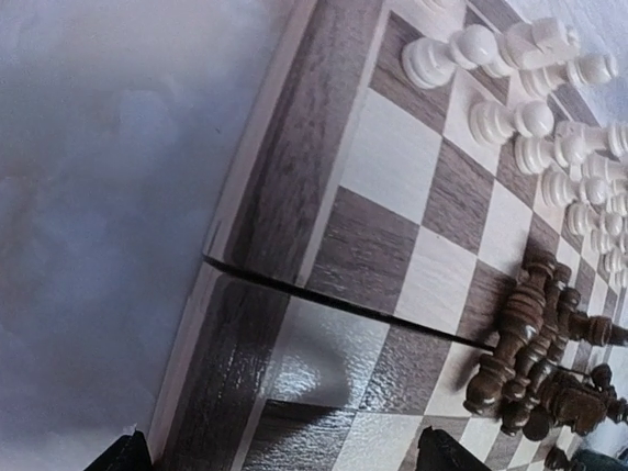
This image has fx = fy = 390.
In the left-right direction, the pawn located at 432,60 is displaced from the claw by 2.0 inches to the right.
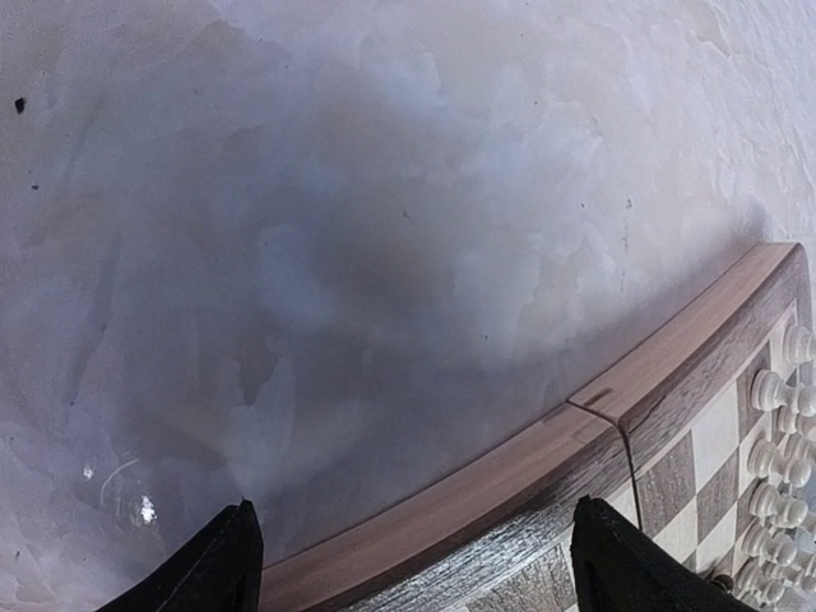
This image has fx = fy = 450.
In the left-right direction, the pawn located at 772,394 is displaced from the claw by 5.8 inches to the right.
